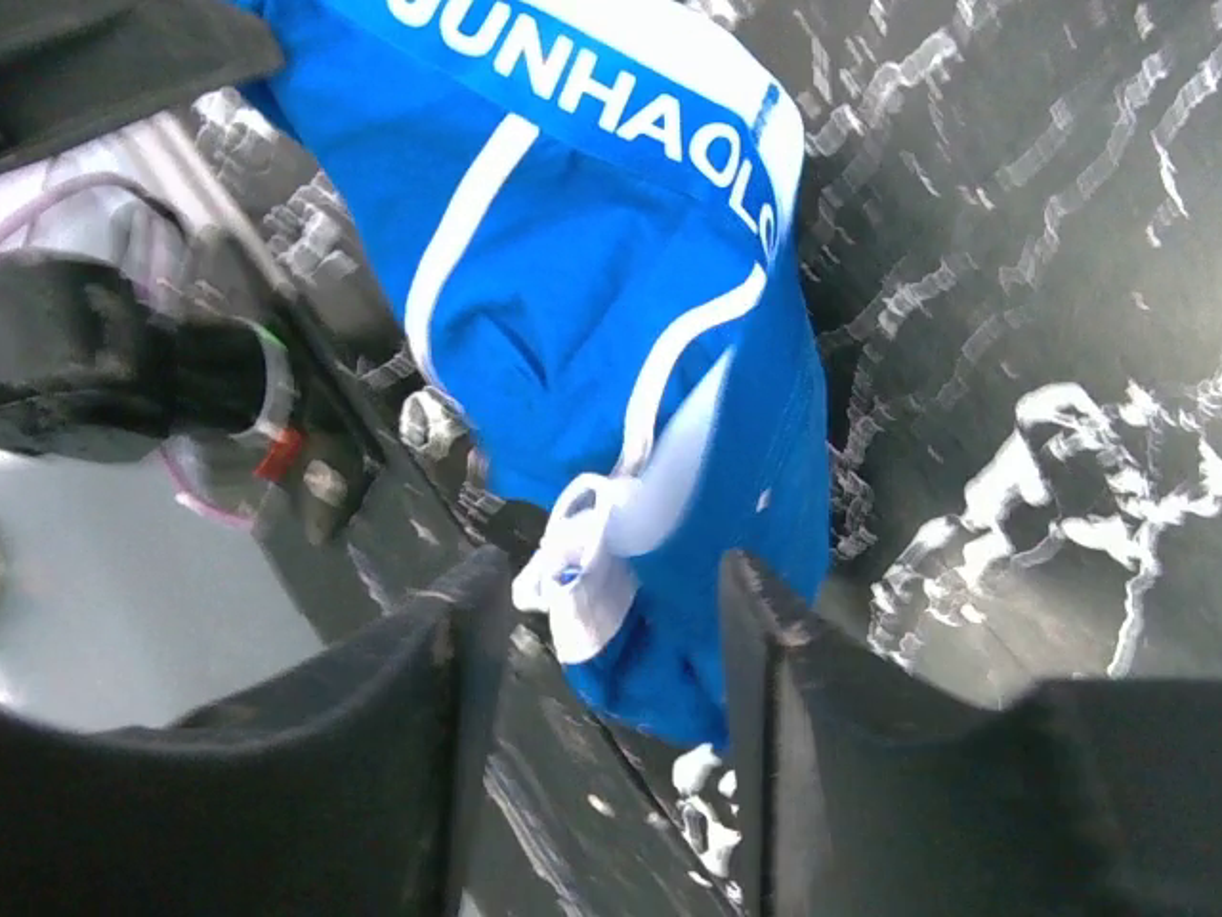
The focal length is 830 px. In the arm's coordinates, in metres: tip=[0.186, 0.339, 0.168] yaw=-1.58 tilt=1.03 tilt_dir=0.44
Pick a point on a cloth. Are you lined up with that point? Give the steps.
Cloth: pixel (554, 142)
Spot straight below the gripper: (888, 522)
Offset right in the picture ~ -0.063 m
Offset up in the picture ~ 0.110 m
Picture right, in the arm's axes = (cos(yaw), sin(yaw)) = (cos(-1.58), sin(-1.58)) = (-0.009, -1.000)
Picture up, in the arm's axes = (-sin(yaw), cos(yaw)) = (1.000, -0.009)
Move = offset right * picture right + offset up * picture up = -0.063 * (-0.009, -1.000) + 0.110 * (1.000, -0.009) = (0.111, 0.062) m
Target = tip + move = (0.186, 0.339) + (0.111, 0.062) = (0.297, 0.401) m
Distance to move = sqrt(0.111**2 + 0.062**2) = 0.127 m
Lined up (within 0.02 m)? 0.127 >= 0.02, so no
